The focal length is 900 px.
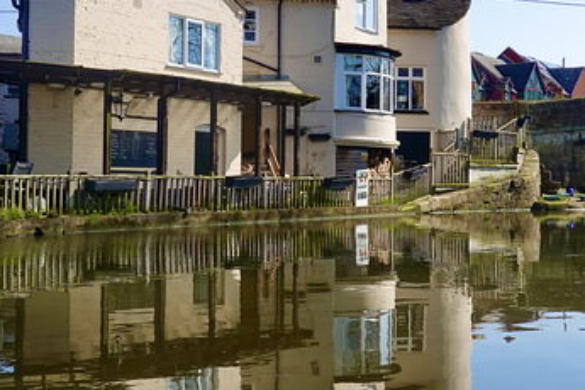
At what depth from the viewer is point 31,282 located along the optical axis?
35.9 feet

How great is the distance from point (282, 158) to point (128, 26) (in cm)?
816

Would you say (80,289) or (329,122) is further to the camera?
(329,122)

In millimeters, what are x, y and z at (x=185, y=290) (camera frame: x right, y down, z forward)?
(-1265, 1123, 10616)

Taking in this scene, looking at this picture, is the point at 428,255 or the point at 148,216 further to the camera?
the point at 148,216

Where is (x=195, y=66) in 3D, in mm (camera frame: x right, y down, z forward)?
(-3011, -3989, 27571)

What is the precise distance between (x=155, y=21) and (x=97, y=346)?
19.8 meters

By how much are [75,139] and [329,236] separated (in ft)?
25.8

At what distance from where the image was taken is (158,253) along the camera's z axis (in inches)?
602

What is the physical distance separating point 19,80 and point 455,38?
78.7 ft

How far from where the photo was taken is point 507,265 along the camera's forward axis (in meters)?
14.8

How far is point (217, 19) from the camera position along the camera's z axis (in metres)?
28.3

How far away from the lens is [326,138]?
32052 mm

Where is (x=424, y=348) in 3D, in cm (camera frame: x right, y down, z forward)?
(107, 124, 747)

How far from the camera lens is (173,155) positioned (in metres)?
27.1

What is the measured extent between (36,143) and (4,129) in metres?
1.75

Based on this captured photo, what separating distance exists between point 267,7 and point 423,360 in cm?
2679

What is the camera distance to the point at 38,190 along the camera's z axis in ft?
63.0

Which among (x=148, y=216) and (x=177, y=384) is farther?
(x=148, y=216)

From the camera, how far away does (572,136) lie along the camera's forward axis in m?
48.4

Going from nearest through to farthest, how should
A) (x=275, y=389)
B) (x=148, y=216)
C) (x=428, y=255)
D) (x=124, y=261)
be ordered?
(x=275, y=389) < (x=124, y=261) < (x=428, y=255) < (x=148, y=216)

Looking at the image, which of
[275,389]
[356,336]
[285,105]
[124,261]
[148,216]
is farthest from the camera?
[285,105]

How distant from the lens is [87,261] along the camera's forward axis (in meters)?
13.6
